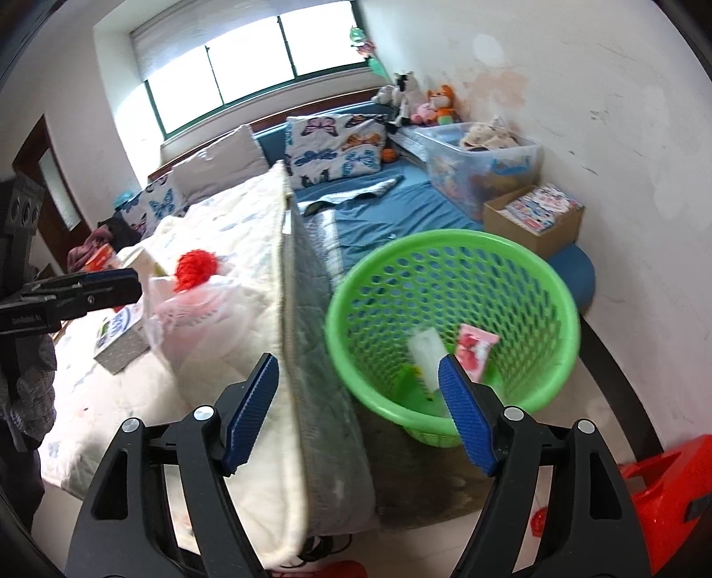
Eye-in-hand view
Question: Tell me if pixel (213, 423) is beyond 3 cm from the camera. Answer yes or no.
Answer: Yes.

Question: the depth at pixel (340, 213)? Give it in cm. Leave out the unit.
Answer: 105.2

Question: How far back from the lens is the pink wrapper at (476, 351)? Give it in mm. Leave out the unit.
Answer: 392

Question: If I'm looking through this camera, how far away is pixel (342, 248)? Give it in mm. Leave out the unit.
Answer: 882

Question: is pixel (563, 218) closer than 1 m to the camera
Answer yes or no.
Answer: Yes.

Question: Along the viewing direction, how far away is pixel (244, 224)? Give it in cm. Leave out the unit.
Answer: 45.2

